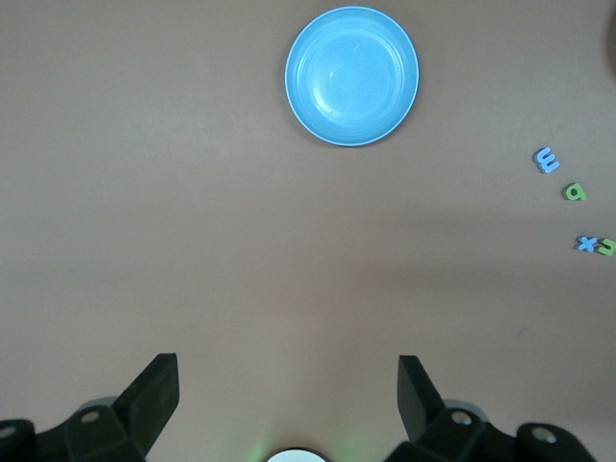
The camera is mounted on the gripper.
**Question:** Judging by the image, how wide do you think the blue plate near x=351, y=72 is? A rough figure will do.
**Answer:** 20 centimetres

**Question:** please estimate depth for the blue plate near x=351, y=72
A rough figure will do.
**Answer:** 57 centimetres

